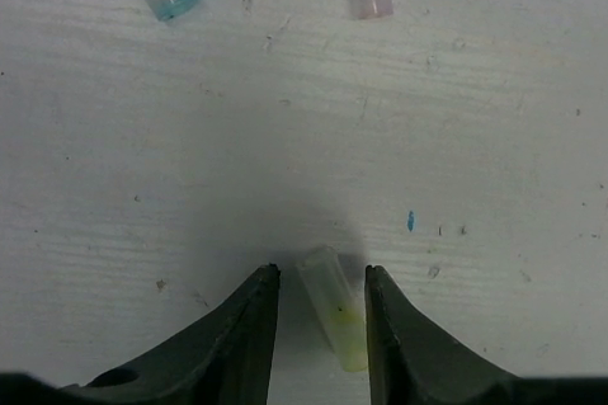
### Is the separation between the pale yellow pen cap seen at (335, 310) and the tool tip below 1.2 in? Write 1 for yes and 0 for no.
1

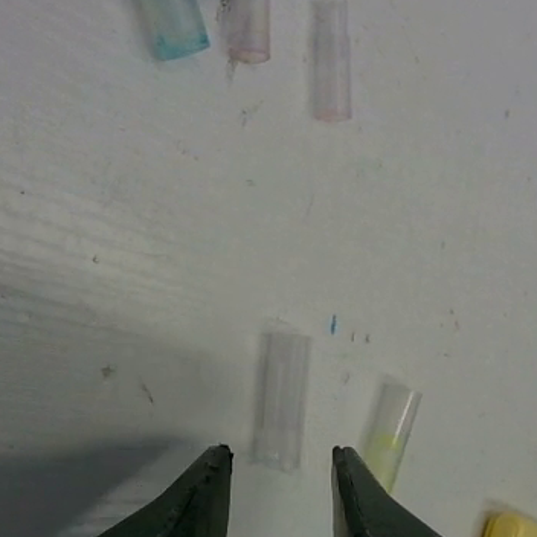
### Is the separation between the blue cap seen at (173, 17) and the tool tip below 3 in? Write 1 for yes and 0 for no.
0

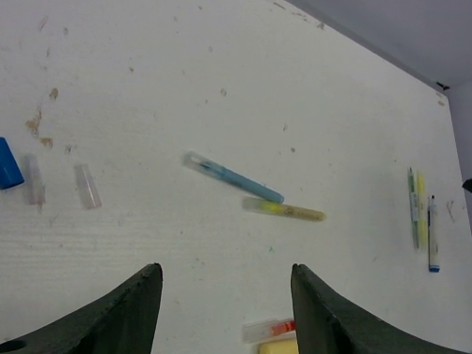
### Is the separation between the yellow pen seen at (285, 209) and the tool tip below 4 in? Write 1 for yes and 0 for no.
0

